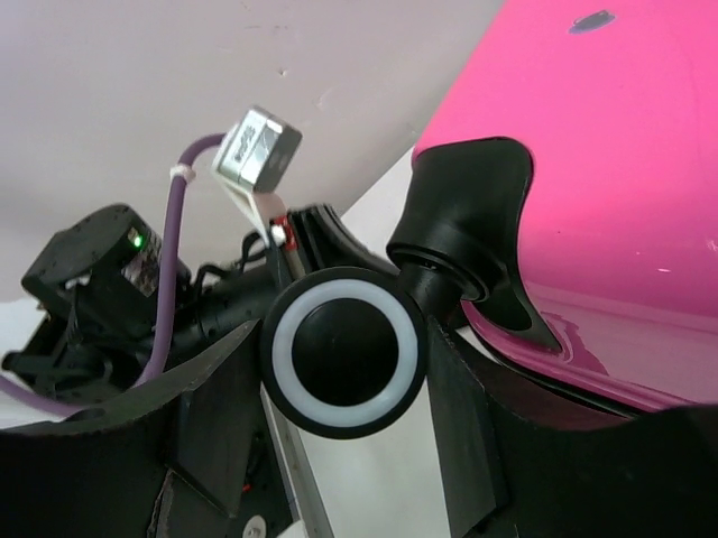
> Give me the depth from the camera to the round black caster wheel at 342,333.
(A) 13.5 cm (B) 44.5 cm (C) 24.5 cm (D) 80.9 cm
A
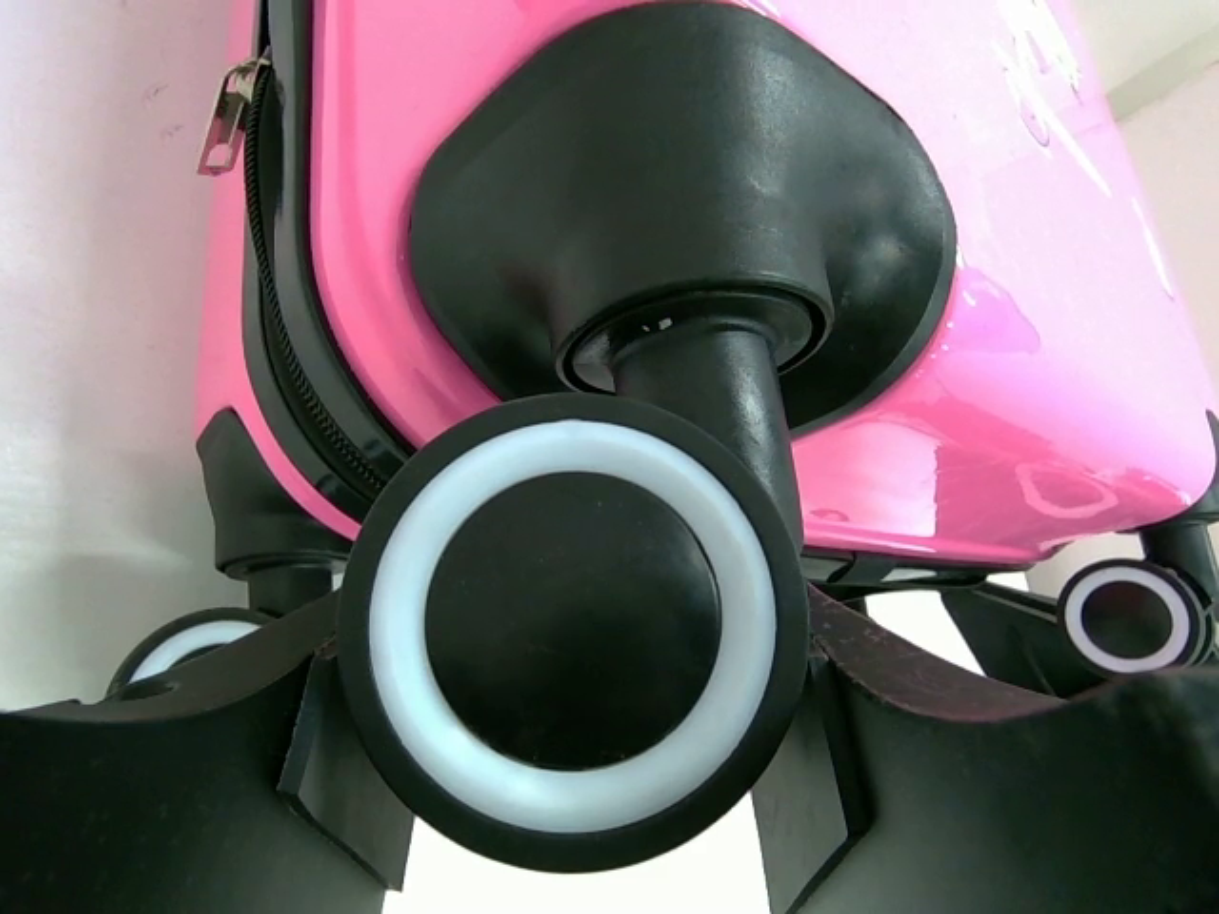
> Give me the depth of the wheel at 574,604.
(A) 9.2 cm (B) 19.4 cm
A
